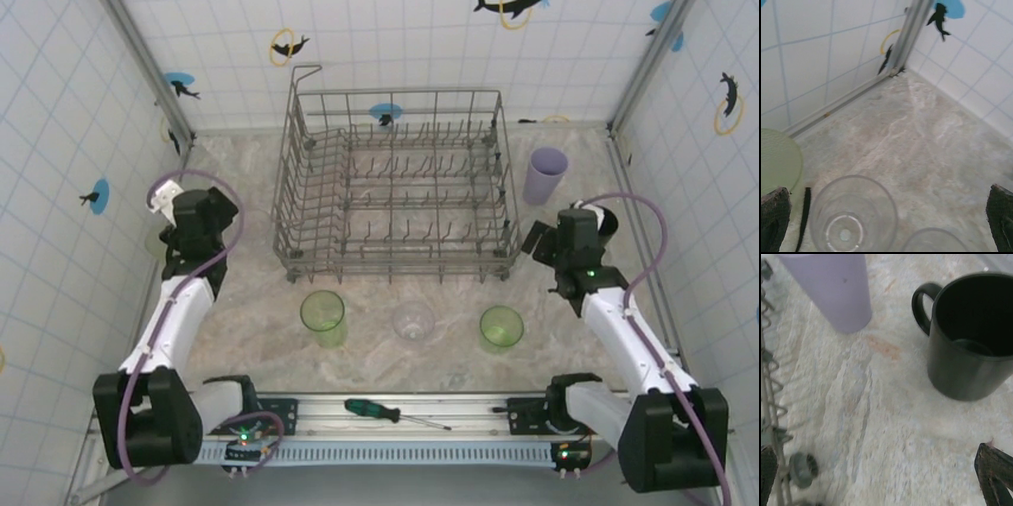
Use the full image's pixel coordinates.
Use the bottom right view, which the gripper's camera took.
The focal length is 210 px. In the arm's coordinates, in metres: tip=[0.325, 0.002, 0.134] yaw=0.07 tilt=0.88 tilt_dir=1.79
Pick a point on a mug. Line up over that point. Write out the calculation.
Mug: pixel (979, 338)
Spot straight below the gripper: (898, 463)
Gap right in the image ≈ 0.099 m
Gap up in the image ≈ 0.128 m
Image right, in the arm's axes = (cos(yaw), sin(yaw)) = (cos(0.07), sin(0.07)) = (0.998, 0.070)
Image up, in the arm's axes = (-sin(yaw), cos(yaw)) = (-0.070, 0.998)
Move = gap right · image right + gap up · image up = 0.099 · (0.998, 0.070) + 0.128 · (-0.070, 0.998) = (0.090, 0.135) m
New position = tip + move = (0.325, 0.002) + (0.090, 0.135) = (0.415, 0.137) m
Distance to move = √(0.090² + 0.135²) = 0.162 m
Lined up before the move (within 0.02 m)? 0.162 ≥ 0.02, so no
